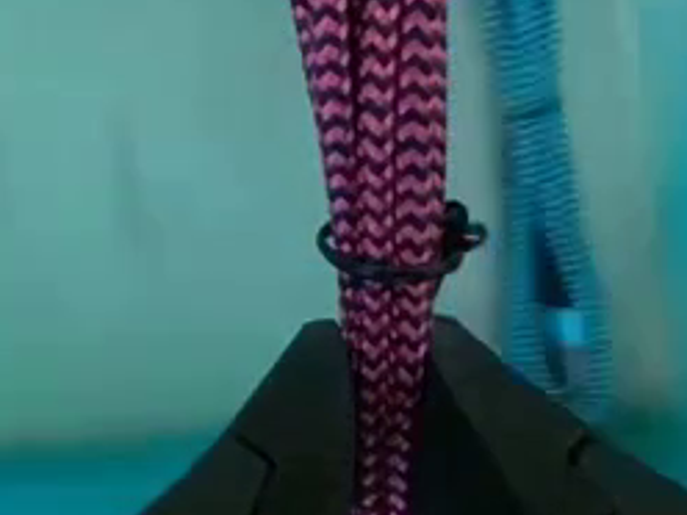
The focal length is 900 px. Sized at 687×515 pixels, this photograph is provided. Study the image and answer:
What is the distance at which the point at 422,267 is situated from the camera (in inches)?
3.55

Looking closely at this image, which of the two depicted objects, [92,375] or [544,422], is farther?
[92,375]

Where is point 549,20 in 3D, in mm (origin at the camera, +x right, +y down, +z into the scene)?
(51, -59, 222)

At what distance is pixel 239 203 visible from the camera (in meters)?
0.252

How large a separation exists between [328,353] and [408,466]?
1.4cm

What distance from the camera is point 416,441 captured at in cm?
9.2

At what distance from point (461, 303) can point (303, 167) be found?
58 mm

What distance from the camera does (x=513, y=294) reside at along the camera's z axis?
24.5 cm

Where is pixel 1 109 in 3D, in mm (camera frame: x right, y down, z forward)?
(-98, -43, 249)

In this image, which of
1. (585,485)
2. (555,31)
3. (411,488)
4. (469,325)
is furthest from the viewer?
(469,325)

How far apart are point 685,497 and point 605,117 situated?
18.0cm

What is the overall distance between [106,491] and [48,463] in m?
0.027

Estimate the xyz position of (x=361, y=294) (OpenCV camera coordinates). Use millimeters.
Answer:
(2, 4, 91)

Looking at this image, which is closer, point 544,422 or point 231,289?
point 544,422

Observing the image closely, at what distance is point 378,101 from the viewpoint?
8.5cm

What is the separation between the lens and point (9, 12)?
23.9 centimetres

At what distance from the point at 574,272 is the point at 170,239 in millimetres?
113

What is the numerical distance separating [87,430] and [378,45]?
0.761 feet

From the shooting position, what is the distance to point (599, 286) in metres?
0.246

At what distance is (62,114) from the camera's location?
9.76 inches

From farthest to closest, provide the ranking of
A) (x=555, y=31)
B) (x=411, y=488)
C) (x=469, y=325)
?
(x=469, y=325)
(x=555, y=31)
(x=411, y=488)

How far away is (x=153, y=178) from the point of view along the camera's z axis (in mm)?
252

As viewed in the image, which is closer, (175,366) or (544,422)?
(544,422)
